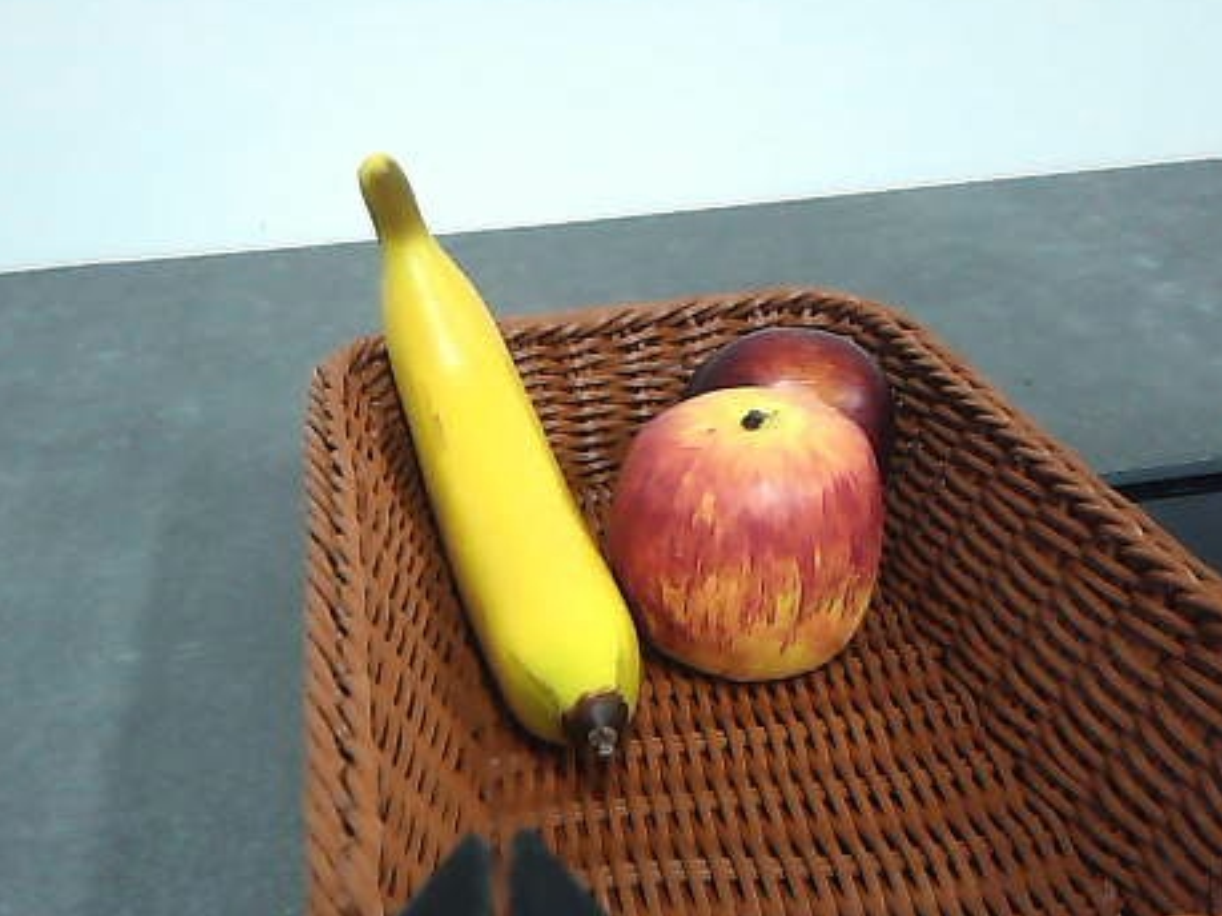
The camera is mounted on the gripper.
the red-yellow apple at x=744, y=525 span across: 2.7 inches
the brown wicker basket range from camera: 10.7 inches
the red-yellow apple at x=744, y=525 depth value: 11.3 inches
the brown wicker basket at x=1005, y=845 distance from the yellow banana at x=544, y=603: 4.6 inches
